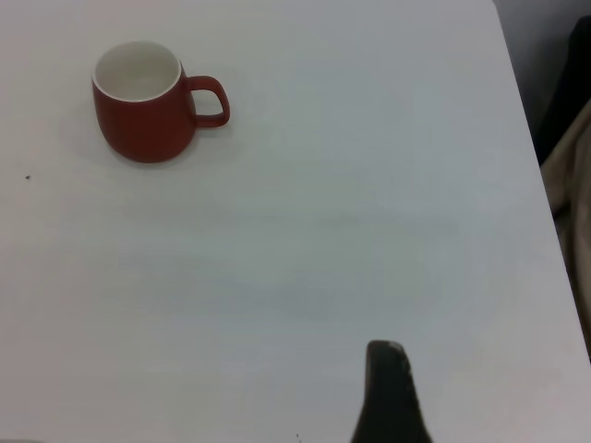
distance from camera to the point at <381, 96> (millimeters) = 615
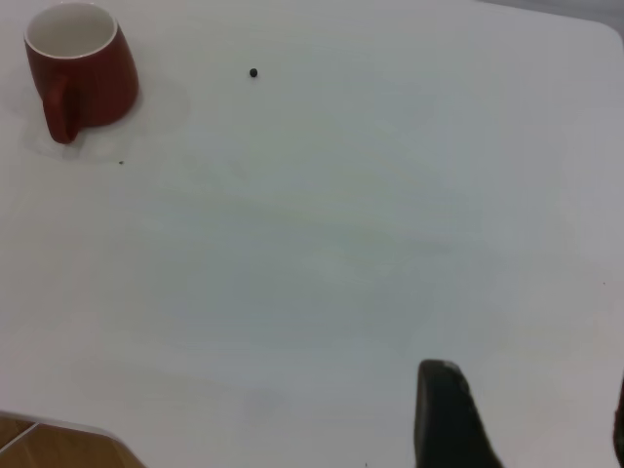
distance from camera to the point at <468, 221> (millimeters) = 538
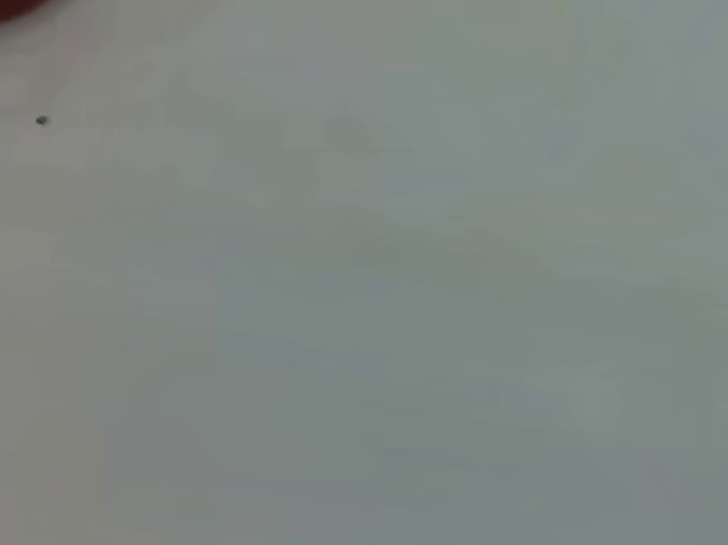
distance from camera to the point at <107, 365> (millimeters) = 518
